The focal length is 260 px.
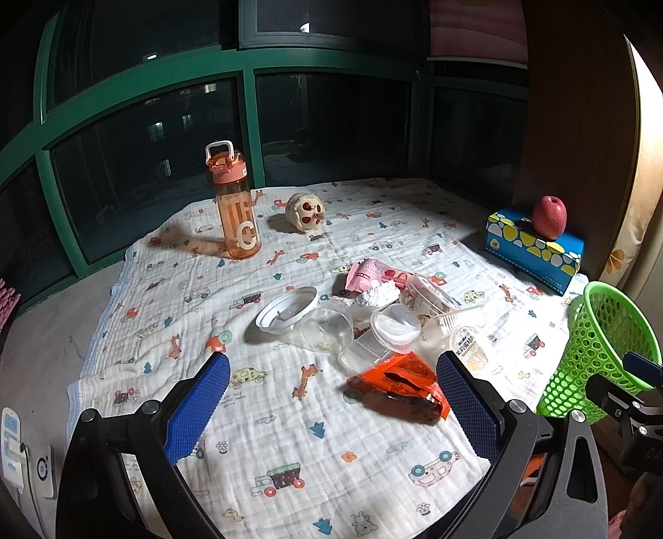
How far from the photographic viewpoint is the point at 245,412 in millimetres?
249

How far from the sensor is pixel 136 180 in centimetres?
49.0

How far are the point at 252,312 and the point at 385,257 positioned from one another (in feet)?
0.871

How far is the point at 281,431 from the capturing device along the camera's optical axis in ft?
0.760

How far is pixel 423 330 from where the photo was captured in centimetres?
30.0

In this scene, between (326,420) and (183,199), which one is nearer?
(326,420)

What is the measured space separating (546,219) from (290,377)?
0.511 m

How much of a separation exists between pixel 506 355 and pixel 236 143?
2.434ft

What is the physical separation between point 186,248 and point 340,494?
584 millimetres

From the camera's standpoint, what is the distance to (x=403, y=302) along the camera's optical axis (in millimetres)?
319

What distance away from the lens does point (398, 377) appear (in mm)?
249

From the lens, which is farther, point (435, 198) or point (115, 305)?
point (435, 198)

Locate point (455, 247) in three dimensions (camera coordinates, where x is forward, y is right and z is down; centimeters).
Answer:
(50.7, 27.1, -7.6)

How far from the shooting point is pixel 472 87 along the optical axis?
1.795 feet

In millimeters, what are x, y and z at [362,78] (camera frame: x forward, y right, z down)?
(612, 99, -639)

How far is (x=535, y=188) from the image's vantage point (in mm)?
442

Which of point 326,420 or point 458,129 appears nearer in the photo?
point 326,420

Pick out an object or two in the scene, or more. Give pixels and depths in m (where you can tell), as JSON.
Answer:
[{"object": "printed cloth", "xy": [289, 414], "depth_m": 0.248}, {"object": "yellow label", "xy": [470, 344], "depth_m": 0.267}, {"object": "orange water bottle", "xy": [233, 207]}, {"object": "pink packet", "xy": [373, 273], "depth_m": 0.404}, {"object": "green mesh basket", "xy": [600, 353]}, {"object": "small skull-like toy", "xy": [305, 211], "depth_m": 0.531}]
